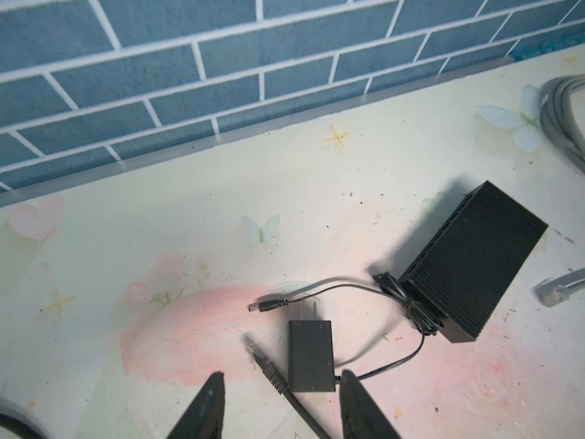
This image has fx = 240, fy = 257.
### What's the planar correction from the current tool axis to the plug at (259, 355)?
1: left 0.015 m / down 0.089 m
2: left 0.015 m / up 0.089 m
1

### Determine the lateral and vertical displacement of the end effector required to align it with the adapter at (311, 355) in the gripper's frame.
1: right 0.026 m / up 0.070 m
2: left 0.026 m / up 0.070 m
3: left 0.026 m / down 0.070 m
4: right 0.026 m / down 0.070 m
4

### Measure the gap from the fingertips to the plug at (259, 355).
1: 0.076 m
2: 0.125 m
2

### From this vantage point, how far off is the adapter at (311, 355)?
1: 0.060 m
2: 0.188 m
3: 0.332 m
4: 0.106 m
2

